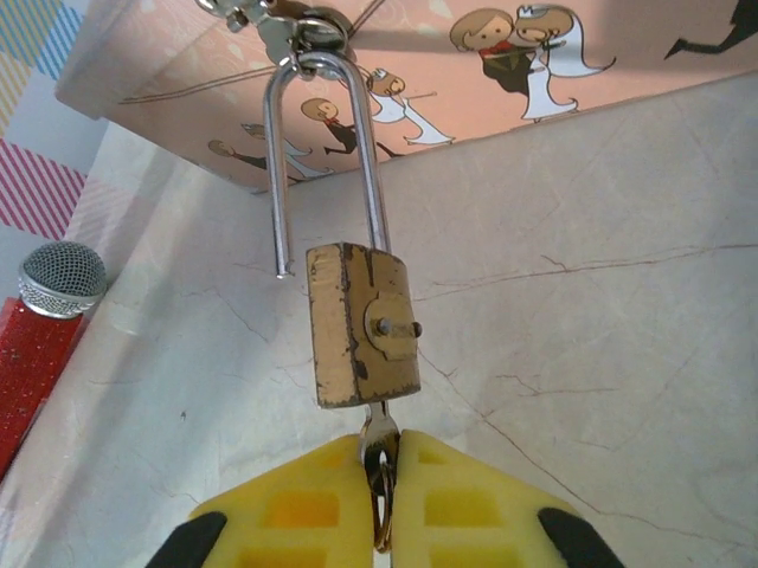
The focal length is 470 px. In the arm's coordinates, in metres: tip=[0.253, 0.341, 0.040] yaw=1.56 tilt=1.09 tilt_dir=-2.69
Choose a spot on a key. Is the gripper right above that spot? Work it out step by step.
Key: at (378, 444)
Spot straight below the gripper: (457, 469)
Offset right in the picture ≈ 0.006 m (measured in the arm's xy plane; from this camera angle, the point appears left of the landing spot)
Offset up in the picture ≈ 0.002 m
Picture right, in the arm's axes = (cos(yaw), sin(yaw)) = (cos(1.56), sin(1.56)) = (0.011, 1.000)
Picture up, in the arm's axes = (-sin(yaw), cos(yaw)) = (-1.000, 0.011)
Move = offset right * picture right + offset up * picture up = 0.006 * (0.011, 1.000) + 0.002 * (-1.000, 0.011) = (-0.002, 0.006) m
Target = tip + move = (0.253, 0.341) + (-0.002, 0.006) = (0.251, 0.347) m
Length of the move = sqrt((-0.002)^2 + 0.006^2) = 0.006 m
Lined up (within 0.02 m)? 0.006 < 0.02, so yes
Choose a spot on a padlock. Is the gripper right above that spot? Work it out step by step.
Padlock: at (363, 326)
Spot straight below the gripper: (457, 469)
Offset right in the picture ≈ 0.016 m (measured in the arm's xy plane; from this camera angle, the point appears left of the landing spot)
Offset up in the picture ≈ 0.019 m
Picture right, in the arm's axes = (cos(yaw), sin(yaw)) = (cos(1.56), sin(1.56)) = (0.011, 1.000)
Picture up, in the arm's axes = (-sin(yaw), cos(yaw)) = (-1.000, 0.011)
Move = offset right * picture right + offset up * picture up = 0.016 * (0.011, 1.000) + 0.019 * (-1.000, 0.011) = (-0.019, 0.016) m
Target = tip + move = (0.253, 0.341) + (-0.019, 0.016) = (0.234, 0.357) m
Length of the move = sqrt((-0.019)^2 + 0.016^2) = 0.025 m
Lined up (within 0.02 m)? 0.025 >= 0.02, so no
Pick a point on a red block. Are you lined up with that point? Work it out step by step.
Red block: at (30, 379)
Spot straight below the gripper: (457, 469)
Offset right in the picture ≈ -0.339 m
Offset up in the picture ≈ 0.078 m
Picture right, in the arm's axes = (cos(yaw), sin(yaw)) = (cos(1.56), sin(1.56)) = (0.011, 1.000)
Picture up, in the arm's axes = (-sin(yaw), cos(yaw)) = (-1.000, 0.011)
Move = offset right * picture right + offset up * picture up = -0.339 * (0.011, 1.000) + 0.078 * (-1.000, 0.011) = (-0.082, -0.338) m
Target = tip + move = (0.253, 0.341) + (-0.082, -0.338) = (0.171, 0.003) m
Length of the move = sqrt((-0.082)^2 + (-0.338)^2) = 0.348 m
Lined up (within 0.02 m)? 0.348 >= 0.02, so no
